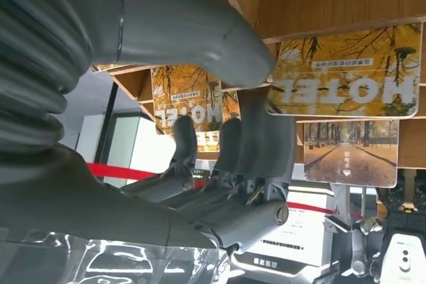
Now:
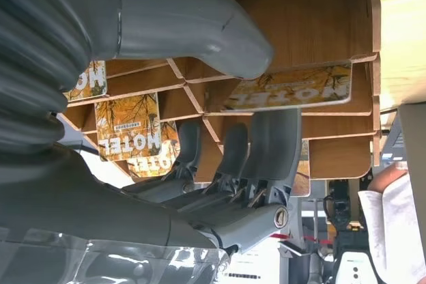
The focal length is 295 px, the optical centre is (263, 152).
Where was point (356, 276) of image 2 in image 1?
[405, 259]
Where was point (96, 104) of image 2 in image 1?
[152, 70]
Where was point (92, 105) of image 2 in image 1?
[148, 71]
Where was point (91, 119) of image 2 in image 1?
[148, 86]
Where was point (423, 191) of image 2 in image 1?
out of view
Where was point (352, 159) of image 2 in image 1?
out of view
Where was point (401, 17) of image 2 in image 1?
out of view
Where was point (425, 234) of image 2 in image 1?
out of view
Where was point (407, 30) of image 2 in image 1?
out of view
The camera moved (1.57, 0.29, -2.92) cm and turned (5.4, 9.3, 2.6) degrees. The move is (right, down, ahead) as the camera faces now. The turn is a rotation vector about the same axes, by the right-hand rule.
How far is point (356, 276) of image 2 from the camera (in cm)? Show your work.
In image 1: (405, 259)
Lens distortion: small
Without the rotation = (405, 259) rotated by (-5.4, -9.3, -2.6) degrees = (359, 278)
Shift in x = 359 - 356 = 3 px, too small to triangulate
Estimated depth ≈ 181.1 cm
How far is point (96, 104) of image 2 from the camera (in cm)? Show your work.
In image 1: (152, 70)
Lens distortion: small
Without the rotation = (152, 70) rotated by (-5.4, -9.3, -2.6) degrees = (93, 101)
Shift in x = 93 - 96 = -3 px, too small to triangulate
Estimated depth ≈ 19.9 cm
